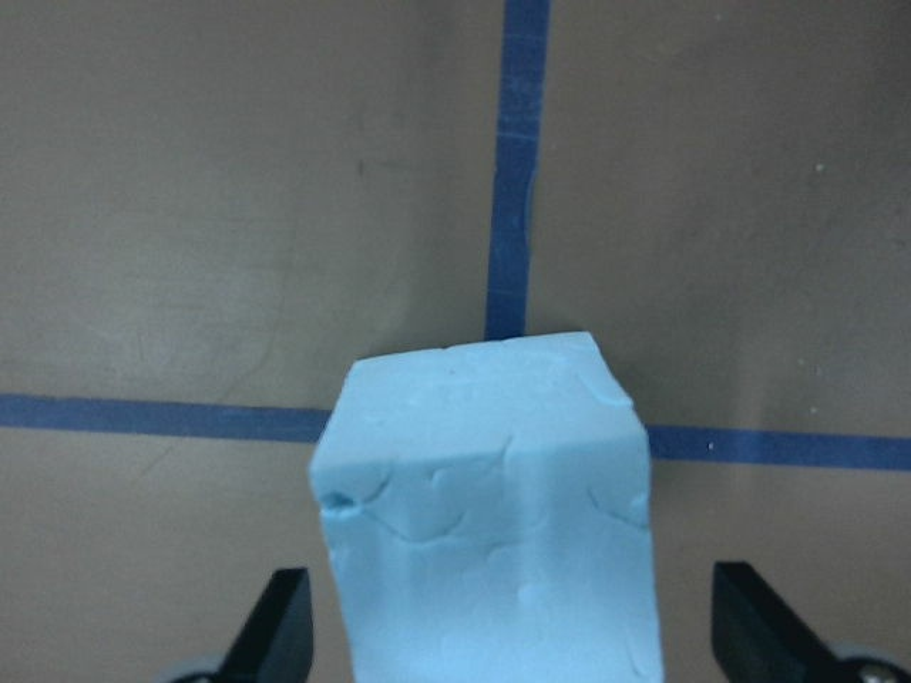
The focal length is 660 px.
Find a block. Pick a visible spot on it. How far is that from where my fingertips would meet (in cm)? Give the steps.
Where the fingertips would meet: at (507, 579), depth ≈ 16.0 cm
Block: at (478, 470), depth ≈ 11.6 cm
Forward = object depth − fingertip depth = 11.6 − 16.0 = -4.4 cm
Right of the fingertips ≈ -0.8 cm
Down from the fingertips ≈ -3.5 cm
Distance = √(forward² + right² + down²) = √((-4.4)² + (-0.8)² + (-3.5)²) = 5.7 cm
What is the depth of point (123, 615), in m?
0.200
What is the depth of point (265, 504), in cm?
18.7
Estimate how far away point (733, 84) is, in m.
0.151
